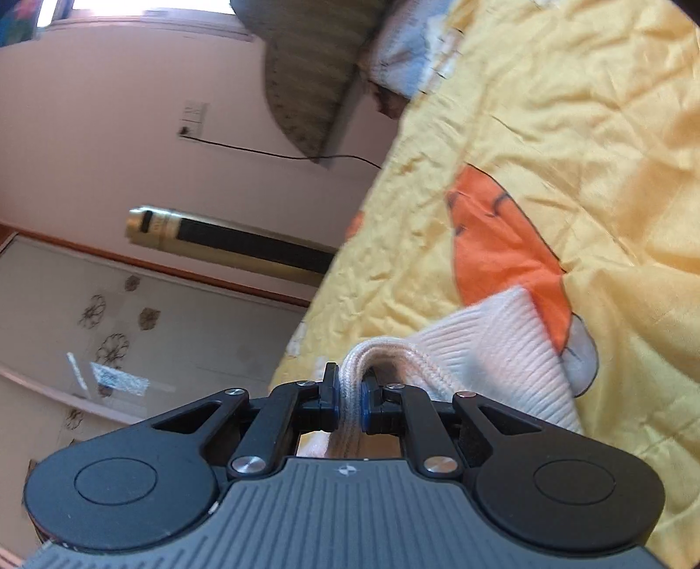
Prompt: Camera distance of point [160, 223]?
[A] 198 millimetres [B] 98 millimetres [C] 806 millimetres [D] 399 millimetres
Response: C

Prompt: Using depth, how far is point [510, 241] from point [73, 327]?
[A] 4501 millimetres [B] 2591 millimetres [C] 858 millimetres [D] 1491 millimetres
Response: D

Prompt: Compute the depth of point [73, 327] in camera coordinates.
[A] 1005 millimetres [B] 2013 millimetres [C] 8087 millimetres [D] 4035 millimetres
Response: A

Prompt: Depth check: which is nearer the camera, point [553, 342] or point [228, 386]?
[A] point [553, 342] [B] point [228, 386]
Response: A

